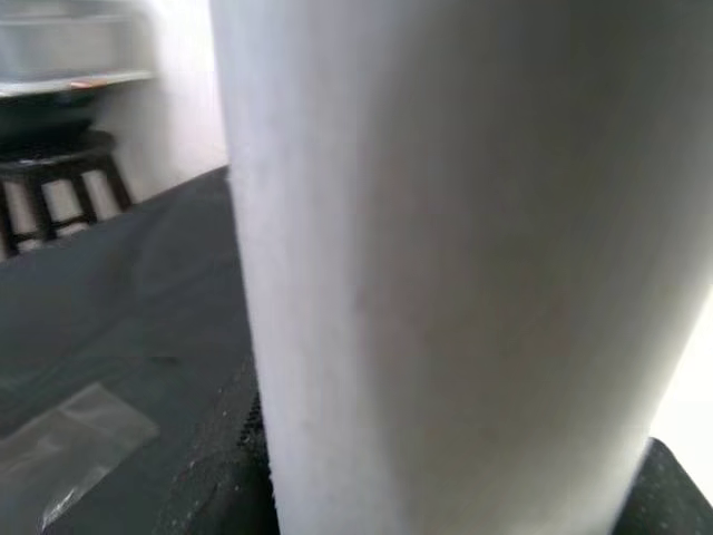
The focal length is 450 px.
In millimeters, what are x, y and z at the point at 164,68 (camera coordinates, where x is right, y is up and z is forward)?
(-367, 375, 864)

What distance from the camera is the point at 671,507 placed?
0.059m

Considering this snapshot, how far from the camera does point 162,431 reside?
0.229 m

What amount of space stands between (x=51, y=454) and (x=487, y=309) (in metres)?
0.249

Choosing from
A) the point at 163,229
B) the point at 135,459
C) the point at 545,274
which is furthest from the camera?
the point at 163,229

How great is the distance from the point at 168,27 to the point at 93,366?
0.761 metres

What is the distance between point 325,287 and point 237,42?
2.7 cm

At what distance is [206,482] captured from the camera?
61 mm

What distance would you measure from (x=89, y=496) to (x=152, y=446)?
3.1cm

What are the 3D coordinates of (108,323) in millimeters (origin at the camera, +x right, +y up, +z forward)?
(-165, -39, 302)

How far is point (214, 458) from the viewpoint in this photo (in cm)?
6.4

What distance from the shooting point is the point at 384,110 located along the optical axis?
0.043 m

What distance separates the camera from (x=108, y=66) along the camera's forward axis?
842mm

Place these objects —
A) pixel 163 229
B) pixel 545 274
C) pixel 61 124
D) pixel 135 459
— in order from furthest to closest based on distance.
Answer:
pixel 61 124, pixel 163 229, pixel 135 459, pixel 545 274

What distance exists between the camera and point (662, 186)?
4.6 centimetres

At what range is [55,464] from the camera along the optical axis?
0.214 m

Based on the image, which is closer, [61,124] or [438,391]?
[438,391]

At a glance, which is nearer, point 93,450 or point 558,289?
point 558,289

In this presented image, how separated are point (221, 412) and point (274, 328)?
0.022 meters

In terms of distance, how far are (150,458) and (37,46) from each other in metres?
0.837

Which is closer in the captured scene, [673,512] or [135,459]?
[673,512]

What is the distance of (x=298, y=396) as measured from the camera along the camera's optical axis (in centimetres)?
5.7

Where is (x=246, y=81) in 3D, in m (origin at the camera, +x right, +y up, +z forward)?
(-0.011, 0.019, 0.047)
